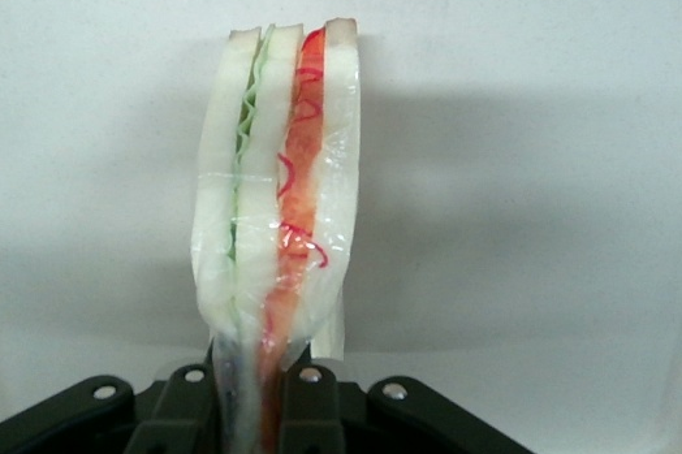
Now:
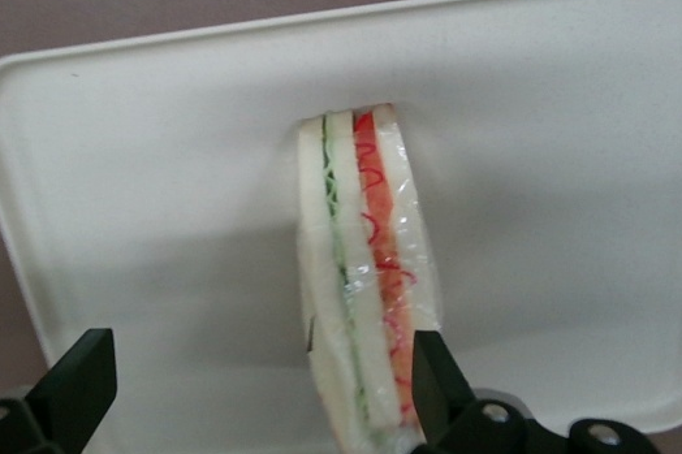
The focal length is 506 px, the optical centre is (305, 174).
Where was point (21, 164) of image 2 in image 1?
out of view
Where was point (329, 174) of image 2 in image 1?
moved
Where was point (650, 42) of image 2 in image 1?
[680, 37]
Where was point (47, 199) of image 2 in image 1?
out of view
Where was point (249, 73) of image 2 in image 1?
[211, 11]
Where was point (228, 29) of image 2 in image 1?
out of view
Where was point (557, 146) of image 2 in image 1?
[559, 146]
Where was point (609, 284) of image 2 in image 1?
[597, 314]
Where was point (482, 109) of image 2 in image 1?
[479, 91]
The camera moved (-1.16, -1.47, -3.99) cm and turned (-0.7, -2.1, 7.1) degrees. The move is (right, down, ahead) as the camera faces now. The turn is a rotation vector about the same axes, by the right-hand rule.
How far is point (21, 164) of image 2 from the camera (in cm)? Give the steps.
Same point in image 1: out of view, so can't triangulate
Estimated depth ≈ 25.6 cm
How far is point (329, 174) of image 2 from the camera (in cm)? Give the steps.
Same point in image 1: it moved, so can't triangulate
Estimated depth ≈ 22.0 cm
